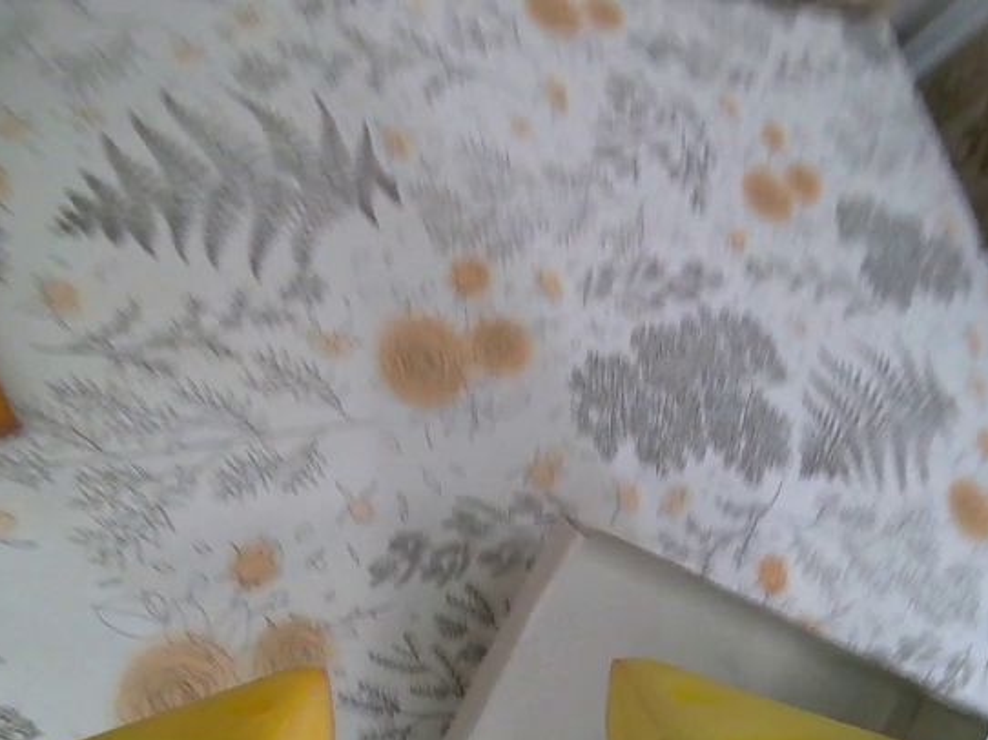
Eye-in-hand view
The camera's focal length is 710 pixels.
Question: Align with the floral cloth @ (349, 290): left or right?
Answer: left

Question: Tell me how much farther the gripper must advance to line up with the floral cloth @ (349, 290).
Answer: 25.9 centimetres

